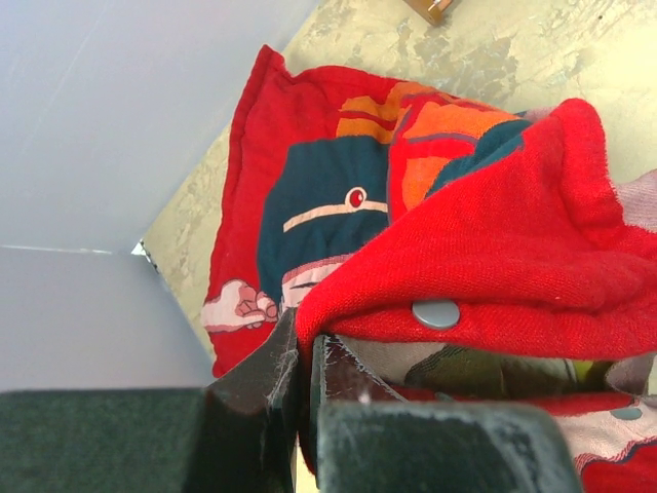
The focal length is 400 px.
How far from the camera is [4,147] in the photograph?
47.9 centimetres

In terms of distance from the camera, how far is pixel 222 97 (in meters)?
0.62

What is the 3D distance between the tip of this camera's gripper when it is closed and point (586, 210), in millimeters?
135

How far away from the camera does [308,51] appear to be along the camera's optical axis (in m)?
0.60

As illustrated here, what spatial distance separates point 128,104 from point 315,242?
32.8 cm

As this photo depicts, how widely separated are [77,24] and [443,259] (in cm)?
50.3

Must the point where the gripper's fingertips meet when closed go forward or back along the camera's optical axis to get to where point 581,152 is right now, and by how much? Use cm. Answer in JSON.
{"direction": "forward", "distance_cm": 3.9}

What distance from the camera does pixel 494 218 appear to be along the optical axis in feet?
0.52

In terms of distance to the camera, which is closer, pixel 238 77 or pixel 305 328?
pixel 305 328

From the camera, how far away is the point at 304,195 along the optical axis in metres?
0.47

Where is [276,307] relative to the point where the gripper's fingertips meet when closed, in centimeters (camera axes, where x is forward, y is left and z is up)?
(34.2, 6.2, -4.6)

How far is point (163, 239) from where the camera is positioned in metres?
0.72

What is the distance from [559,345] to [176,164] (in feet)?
2.15

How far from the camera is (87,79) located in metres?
0.48

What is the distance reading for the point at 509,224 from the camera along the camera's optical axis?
0.16 meters

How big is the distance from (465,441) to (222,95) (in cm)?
67.1

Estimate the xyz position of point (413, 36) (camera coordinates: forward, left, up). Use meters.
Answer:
(0.527, -0.106, 0.284)

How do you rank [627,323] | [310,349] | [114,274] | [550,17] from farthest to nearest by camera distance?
1. [114,274]
2. [550,17]
3. [627,323]
4. [310,349]

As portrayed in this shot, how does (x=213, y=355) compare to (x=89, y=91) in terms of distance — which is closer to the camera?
(x=89, y=91)

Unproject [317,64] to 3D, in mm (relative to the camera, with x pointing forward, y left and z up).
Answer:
(592, 24, 277)

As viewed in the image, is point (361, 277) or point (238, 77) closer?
point (361, 277)

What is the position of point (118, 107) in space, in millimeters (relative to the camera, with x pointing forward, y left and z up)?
(532, 290, 192)

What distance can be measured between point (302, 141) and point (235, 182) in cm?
11.8

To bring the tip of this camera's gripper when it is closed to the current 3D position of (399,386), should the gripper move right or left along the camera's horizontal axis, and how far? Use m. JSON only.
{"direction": "right", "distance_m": 0.034}

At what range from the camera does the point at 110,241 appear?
2.327 ft

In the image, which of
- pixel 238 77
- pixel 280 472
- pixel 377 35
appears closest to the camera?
pixel 280 472

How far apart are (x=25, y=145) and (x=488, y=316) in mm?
587
